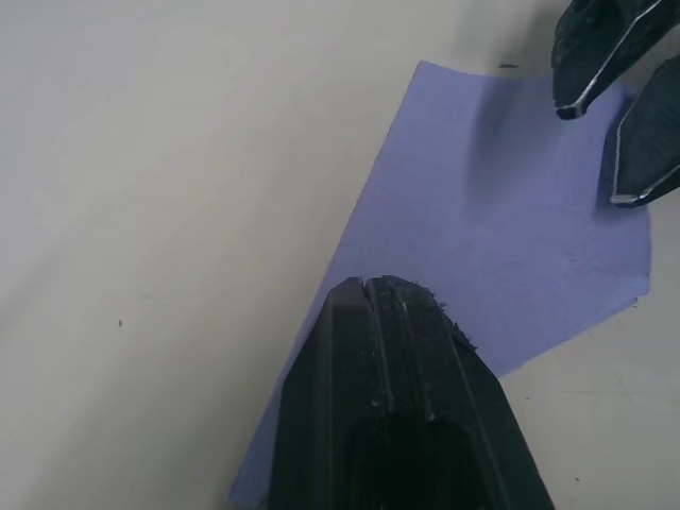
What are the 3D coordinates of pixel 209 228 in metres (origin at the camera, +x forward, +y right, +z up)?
(0.119, -0.037, 0.007)

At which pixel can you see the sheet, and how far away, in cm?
(499, 244), 10.5 cm

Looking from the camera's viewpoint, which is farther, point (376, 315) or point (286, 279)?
point (286, 279)

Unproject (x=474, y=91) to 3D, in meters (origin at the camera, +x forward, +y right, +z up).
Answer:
(0.129, 0.041, 0.050)

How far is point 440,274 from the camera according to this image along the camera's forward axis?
10.2cm

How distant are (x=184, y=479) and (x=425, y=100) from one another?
0.121 metres

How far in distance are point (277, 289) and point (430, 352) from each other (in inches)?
2.15

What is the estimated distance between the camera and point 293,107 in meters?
0.140

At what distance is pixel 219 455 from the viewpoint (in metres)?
0.089

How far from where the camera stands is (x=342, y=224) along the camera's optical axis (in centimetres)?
11.4

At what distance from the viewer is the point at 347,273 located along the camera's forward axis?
0.349 feet

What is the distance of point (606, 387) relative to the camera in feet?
0.313

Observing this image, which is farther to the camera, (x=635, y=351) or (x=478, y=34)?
(x=478, y=34)

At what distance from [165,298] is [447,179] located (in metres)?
0.083

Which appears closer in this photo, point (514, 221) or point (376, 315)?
point (376, 315)

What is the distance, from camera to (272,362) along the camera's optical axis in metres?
0.100

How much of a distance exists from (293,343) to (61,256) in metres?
0.073

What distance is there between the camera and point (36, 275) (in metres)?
0.114
